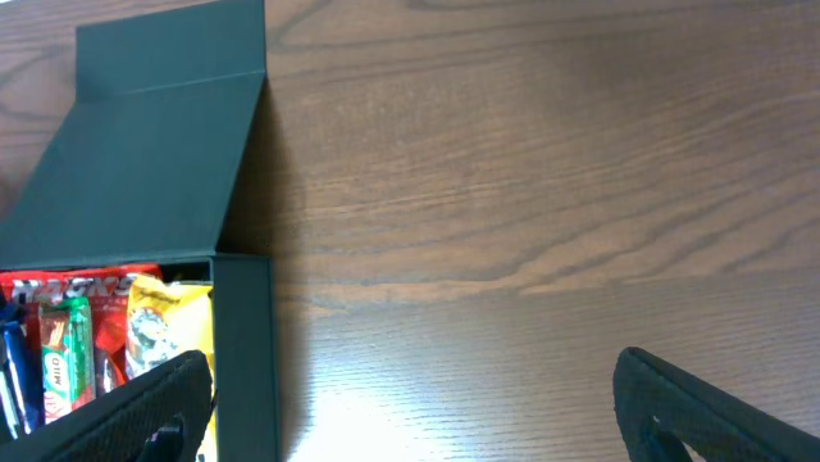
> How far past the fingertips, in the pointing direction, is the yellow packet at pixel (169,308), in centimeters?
roughly 16.1 cm
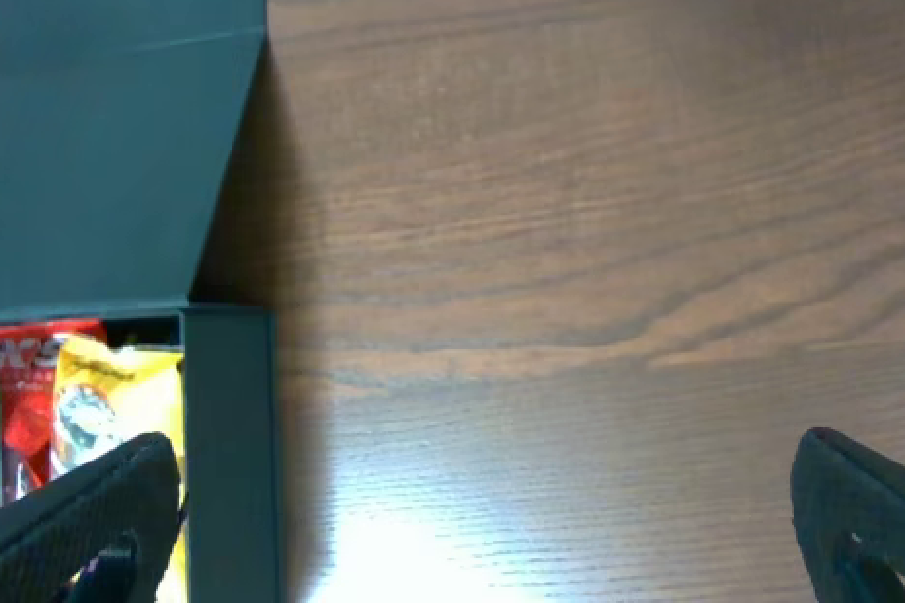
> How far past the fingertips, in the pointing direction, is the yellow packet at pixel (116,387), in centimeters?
roughly 16.0 cm
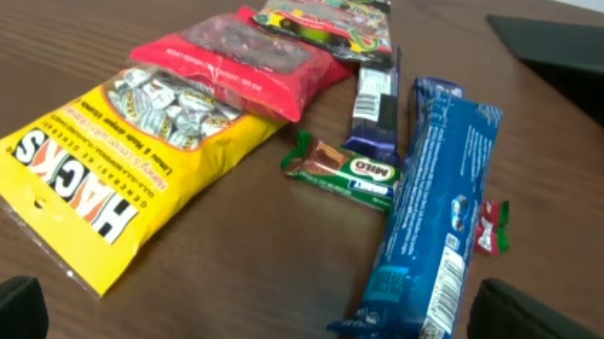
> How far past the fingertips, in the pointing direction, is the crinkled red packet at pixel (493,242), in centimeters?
roughly 14.7 cm
